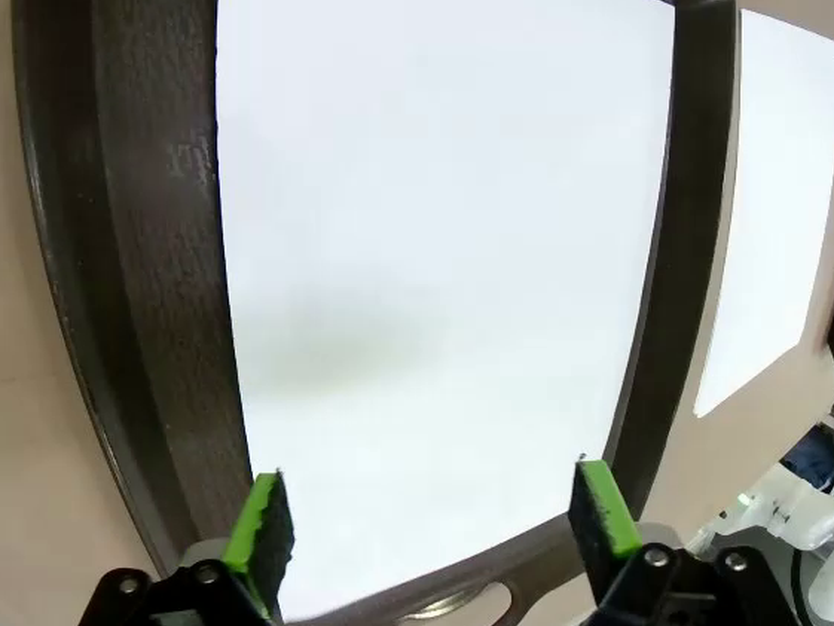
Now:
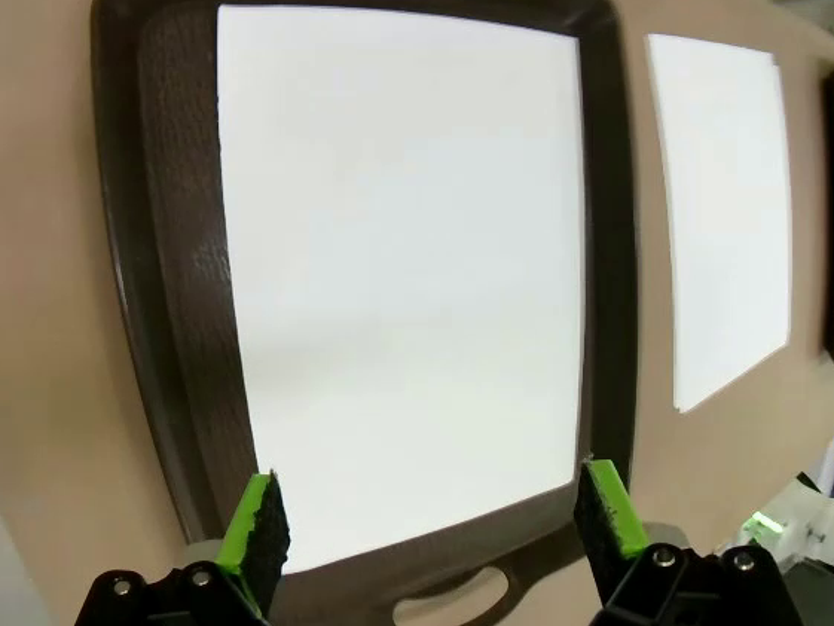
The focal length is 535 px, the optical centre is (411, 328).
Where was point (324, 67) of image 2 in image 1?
[373, 7]
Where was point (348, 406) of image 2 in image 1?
[367, 447]
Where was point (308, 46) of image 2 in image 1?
out of view
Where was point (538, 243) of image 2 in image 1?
[603, 250]
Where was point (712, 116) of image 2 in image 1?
[783, 107]
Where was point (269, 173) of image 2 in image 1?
[284, 158]
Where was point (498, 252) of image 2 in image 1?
[560, 262]
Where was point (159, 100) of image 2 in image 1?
[123, 47]
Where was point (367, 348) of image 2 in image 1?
[396, 382]
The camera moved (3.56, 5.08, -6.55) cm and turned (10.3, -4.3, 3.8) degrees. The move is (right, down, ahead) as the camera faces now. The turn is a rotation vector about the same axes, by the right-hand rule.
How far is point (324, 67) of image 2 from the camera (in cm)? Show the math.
Same point in image 1: (373, 7)
Lens distortion: too large to triangulate
Depth by eye ≈ 23.6 cm
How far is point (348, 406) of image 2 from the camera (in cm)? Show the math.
Same point in image 1: (367, 447)
Lens distortion: small
Without the rotation = (367, 447) rotated by (-10.3, 4.3, -3.8) degrees = (418, 554)
Parallax in y = 554 - 406 = 148 px
Pixels from centre = 554 - 328 = 226 px
Depth = (focal length × move down - pixels from centre × move ahead) / parallax = (535 × 5.08 - 226 × (-6.55)) / 148 = (2717.8 - (-1480.3)) / 148 = 4198.1 / 148 = 28.4 cm
